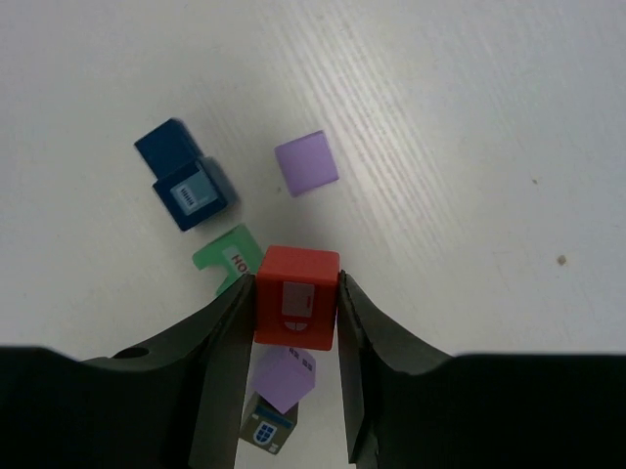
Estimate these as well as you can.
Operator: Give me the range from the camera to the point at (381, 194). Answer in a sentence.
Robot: I'd estimate 24.0 cm.
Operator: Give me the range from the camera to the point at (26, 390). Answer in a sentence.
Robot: I'd estimate 3.4 cm.
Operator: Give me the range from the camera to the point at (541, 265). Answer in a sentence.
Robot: I'd estimate 24.7 cm.
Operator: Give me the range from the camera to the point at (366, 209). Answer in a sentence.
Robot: I'd estimate 24.2 cm.
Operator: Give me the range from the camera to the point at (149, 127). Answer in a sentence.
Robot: I'd estimate 23.4 cm.
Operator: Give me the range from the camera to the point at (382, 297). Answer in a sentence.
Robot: I'd estimate 25.4 cm.
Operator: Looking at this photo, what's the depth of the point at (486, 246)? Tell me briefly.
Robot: Around 24.5 cm.
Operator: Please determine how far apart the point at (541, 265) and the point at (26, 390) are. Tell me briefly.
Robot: Roughly 27.5 cm.
